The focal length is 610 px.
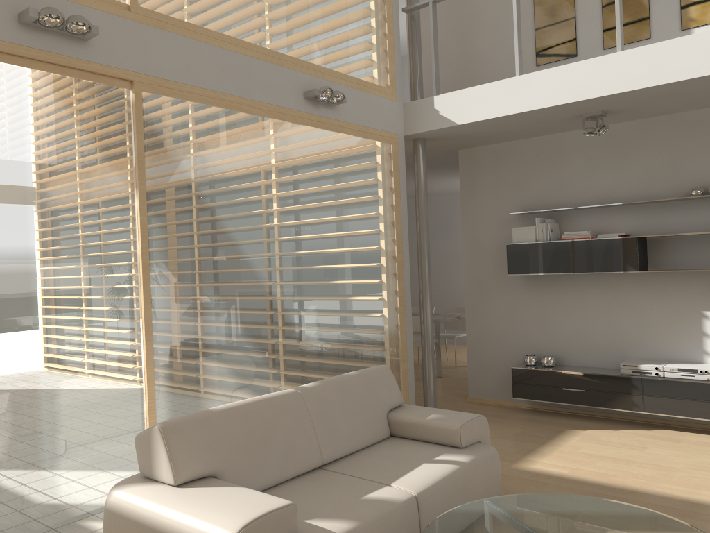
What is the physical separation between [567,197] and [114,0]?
425 cm

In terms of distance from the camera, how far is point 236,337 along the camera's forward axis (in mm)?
4116

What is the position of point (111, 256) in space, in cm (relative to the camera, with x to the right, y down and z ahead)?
(-137, -6, 347)

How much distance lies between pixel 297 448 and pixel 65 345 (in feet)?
4.40

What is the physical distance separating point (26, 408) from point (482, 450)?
2.47 meters

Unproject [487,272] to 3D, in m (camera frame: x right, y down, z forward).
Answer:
(1.39, 0.06, 6.45)

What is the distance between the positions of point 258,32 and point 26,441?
3.00m

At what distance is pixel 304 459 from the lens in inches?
128

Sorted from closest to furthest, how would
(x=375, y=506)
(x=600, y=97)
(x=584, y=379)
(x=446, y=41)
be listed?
(x=375, y=506) < (x=600, y=97) < (x=584, y=379) < (x=446, y=41)

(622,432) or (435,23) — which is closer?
(622,432)

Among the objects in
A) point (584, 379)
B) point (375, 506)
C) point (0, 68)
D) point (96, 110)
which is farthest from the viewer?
point (584, 379)

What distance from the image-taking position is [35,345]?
3135 mm

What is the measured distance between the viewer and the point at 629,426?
5.40m

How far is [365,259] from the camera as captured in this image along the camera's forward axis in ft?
17.1

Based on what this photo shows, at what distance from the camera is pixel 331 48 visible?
497 centimetres

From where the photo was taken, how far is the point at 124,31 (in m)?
3.54

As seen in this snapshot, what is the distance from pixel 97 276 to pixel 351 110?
8.59ft

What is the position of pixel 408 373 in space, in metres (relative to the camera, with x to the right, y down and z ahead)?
(0.50, 0.98, 5.68)

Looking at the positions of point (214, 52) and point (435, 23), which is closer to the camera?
point (214, 52)

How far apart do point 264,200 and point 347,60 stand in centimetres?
158

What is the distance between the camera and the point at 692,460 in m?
4.46

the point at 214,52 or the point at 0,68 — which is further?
the point at 214,52

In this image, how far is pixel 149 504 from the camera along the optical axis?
103 inches
